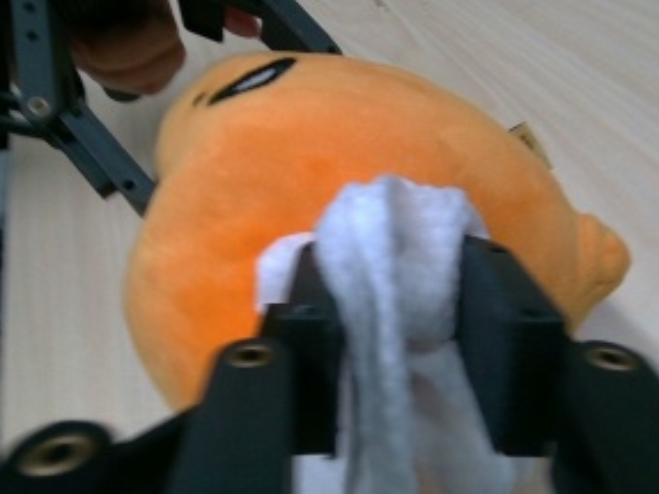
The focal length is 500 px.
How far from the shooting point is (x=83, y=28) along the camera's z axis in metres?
0.191

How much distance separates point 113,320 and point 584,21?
0.294m

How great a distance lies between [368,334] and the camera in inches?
3.13

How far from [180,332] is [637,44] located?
10.84 inches

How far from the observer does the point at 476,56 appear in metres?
0.279

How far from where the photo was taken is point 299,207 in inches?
4.68

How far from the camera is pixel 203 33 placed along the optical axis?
0.203 meters

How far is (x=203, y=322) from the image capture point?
10.3 cm

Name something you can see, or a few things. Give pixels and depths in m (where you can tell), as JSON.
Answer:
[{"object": "plush toy", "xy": [244, 182], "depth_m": 0.119}, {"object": "bunched white wipe", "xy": [393, 265]}]

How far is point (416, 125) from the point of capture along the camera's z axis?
4.24 inches

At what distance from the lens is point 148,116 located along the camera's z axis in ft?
1.035

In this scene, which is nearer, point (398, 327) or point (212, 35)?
point (398, 327)

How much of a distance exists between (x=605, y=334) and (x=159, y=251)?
0.145 m

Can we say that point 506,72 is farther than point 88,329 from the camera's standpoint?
Yes

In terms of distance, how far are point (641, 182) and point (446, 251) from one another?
0.157 metres

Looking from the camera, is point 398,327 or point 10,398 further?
point 10,398

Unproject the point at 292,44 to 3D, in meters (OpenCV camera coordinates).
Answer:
(-0.012, -0.069, 0.170)

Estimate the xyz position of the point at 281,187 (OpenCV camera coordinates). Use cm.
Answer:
(-1.1, -1.4, 11.9)
